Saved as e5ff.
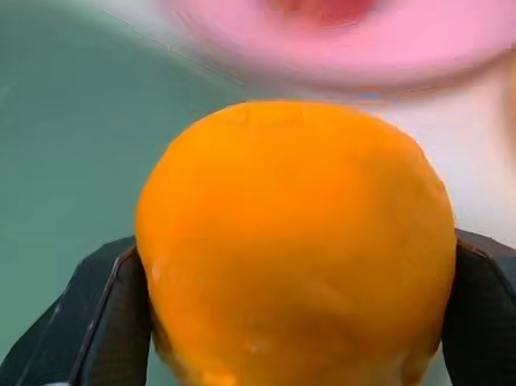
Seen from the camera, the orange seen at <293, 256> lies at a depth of 0.069m.
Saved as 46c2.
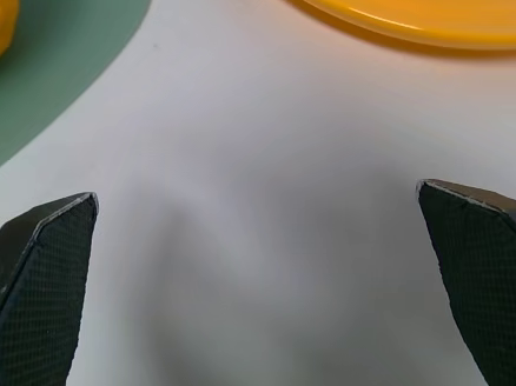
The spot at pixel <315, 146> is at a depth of 0.159m.
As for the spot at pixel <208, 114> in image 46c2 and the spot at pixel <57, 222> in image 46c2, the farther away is the spot at pixel <208, 114> in image 46c2.
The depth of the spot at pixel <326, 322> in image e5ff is 0.066m.
